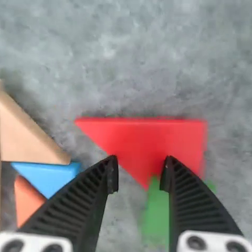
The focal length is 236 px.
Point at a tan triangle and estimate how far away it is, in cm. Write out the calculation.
Location: (21, 139)
Endpoints: (1, 159), (37, 124)
Span in the image = √((37 − 1)² + (159 − 124)²) = 50 px
Actual span ≈ 2.6 cm
Depth = focal length × actual span / span in the image = 236 × 2.6 / 50 = 12.3 cm
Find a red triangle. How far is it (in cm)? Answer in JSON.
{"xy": [147, 139], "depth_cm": 13.0}
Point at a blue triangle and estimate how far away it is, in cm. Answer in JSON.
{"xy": [47, 176], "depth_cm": 12.6}
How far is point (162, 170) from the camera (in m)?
0.131
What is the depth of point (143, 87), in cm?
12.9
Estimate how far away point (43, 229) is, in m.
0.079
